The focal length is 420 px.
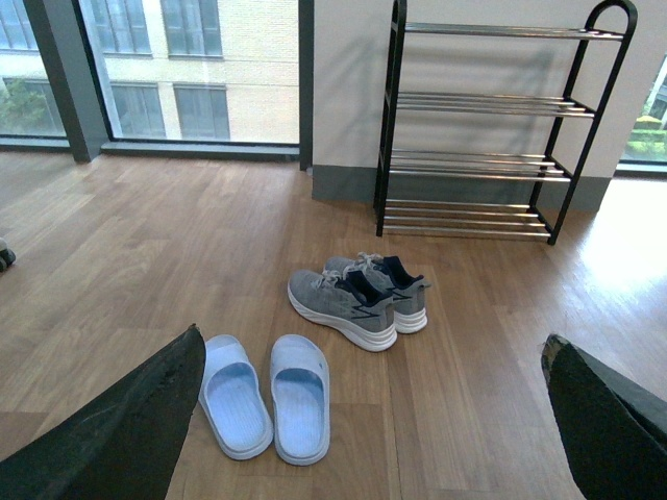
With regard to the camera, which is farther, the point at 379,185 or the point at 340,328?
the point at 379,185

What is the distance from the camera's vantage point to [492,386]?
719 mm

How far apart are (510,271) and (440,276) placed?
7.18 inches

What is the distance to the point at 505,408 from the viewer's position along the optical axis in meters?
0.68

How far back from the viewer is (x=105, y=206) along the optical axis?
1.34 m

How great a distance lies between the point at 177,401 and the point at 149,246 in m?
1.15

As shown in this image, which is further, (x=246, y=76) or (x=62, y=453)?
(x=246, y=76)

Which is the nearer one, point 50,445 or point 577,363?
point 50,445

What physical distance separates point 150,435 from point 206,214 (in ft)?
4.20

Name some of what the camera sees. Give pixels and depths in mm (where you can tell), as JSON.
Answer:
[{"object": "rack", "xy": [489, 126]}, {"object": "shoes", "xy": [341, 306], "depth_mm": 804}, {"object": "slippers", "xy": [298, 406], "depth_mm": 647}]

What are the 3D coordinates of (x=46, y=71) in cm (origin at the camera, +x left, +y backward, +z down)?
(106.0, -152.0, -68.1)

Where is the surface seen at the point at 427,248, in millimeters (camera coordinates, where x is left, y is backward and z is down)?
(-252, -1118, -20)

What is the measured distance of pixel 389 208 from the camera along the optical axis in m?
1.32

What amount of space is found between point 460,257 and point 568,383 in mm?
1028

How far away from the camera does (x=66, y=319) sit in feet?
2.83

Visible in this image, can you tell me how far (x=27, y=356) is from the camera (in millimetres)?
768

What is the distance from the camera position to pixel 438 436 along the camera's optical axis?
64.0 centimetres

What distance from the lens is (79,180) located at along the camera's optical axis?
1.54 m
